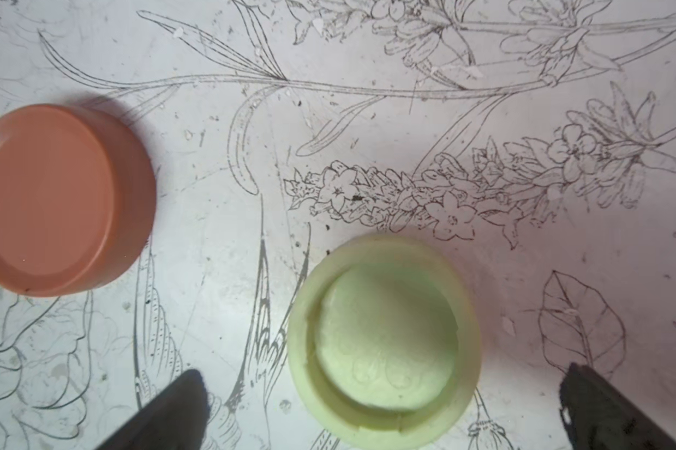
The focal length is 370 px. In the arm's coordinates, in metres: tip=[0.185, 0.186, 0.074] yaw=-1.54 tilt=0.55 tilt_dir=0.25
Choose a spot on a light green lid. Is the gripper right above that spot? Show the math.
Light green lid: at (383, 342)
Spot straight below the gripper: (406, 323)
Offset right in the picture ≈ -0.009 m
Offset up in the picture ≈ -0.009 m
Picture right, in the arm's axes = (cos(yaw), sin(yaw)) = (cos(-1.54), sin(-1.54)) = (0.031, -1.000)
Picture up, in the arm's axes = (-sin(yaw), cos(yaw)) = (1.000, 0.031)
Move = offset right · picture right + offset up · picture up = -0.009 · (0.031, -1.000) + (-0.009) · (1.000, 0.031) = (-0.009, 0.009) m
Target = tip + move = (0.185, 0.186) + (-0.009, 0.009) = (0.176, 0.195) m
Length of the move = √((-0.009)² + 0.009²) = 0.013 m
Lined up (within 0.02 m)? 0.013 < 0.02, so yes
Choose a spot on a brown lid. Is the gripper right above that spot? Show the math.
Brown lid: at (55, 198)
Spot straight below the gripper: (406, 323)
Offset right in the picture ≈ -0.155 m
Offset up in the picture ≈ 0.048 m
Picture right, in the arm's axes = (cos(yaw), sin(yaw)) = (cos(-1.54), sin(-1.54)) = (0.031, -1.000)
Picture up, in the arm's axes = (-sin(yaw), cos(yaw)) = (1.000, 0.031)
Move = offset right · picture right + offset up · picture up = -0.155 · (0.031, -1.000) + 0.048 · (1.000, 0.031) = (0.043, 0.156) m
Target = tip + move = (0.185, 0.186) + (0.043, 0.156) = (0.228, 0.342) m
Length of the move = √(0.043² + 0.156²) = 0.162 m
Lined up (within 0.02 m)? 0.162 ≥ 0.02, so no
